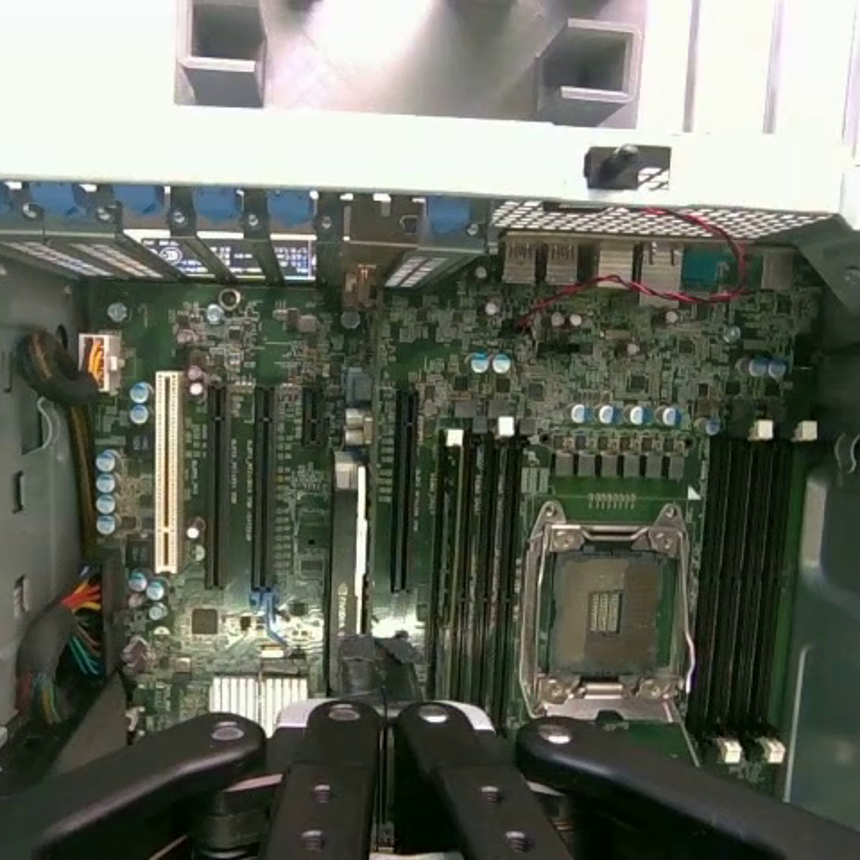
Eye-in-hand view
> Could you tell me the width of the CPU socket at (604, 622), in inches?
Somewhere near 3.1 inches.
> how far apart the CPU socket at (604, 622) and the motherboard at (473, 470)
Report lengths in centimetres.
Estimated: 9.5 centimetres.
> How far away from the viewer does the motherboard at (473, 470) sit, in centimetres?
Looks like 31.1 centimetres.
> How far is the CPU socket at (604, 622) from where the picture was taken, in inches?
Looks like 12.7 inches.
